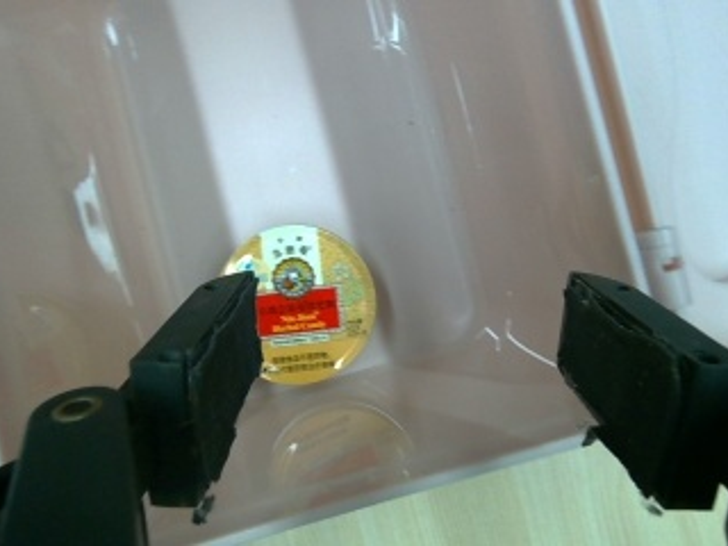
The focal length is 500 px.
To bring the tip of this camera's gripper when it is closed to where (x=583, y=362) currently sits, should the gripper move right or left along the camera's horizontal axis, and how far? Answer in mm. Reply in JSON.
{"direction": "right", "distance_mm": 31}

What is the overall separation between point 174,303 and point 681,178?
0.682 feet

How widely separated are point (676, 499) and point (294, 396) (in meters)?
0.180

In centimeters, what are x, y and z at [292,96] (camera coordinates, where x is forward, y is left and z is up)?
(23.9, 3.5, 8.5)

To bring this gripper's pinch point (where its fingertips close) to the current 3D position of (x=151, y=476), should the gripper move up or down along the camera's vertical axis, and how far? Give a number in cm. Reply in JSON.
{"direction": "down", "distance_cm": 2.3}

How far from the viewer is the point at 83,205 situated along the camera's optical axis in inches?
9.13

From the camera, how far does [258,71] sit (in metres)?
0.237

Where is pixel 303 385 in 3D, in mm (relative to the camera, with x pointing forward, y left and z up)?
(232, 28, -53)

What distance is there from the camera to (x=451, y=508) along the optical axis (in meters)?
0.245

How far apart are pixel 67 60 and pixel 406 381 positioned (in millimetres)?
221

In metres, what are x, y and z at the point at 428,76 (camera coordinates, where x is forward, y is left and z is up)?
(0.243, -0.032, 0.097)

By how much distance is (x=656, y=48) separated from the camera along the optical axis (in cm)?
14.2

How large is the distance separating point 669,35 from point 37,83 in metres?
0.259

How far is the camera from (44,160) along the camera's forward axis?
231 millimetres

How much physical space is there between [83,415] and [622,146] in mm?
134

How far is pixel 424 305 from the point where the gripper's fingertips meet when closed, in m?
0.129

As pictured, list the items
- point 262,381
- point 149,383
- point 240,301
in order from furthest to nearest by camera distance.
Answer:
point 262,381, point 240,301, point 149,383

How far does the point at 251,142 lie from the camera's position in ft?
0.779

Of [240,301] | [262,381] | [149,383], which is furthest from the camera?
[262,381]

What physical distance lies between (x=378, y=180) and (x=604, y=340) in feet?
0.555

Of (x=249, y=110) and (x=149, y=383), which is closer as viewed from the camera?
(x=149, y=383)

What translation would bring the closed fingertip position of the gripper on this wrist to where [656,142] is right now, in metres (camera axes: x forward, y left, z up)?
(0.028, -0.074, 0.044)

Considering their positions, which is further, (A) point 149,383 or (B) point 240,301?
(B) point 240,301

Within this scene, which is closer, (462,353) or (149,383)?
(149,383)

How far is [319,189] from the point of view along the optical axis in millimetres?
239

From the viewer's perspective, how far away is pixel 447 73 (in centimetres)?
24.5

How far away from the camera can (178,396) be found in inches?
2.74
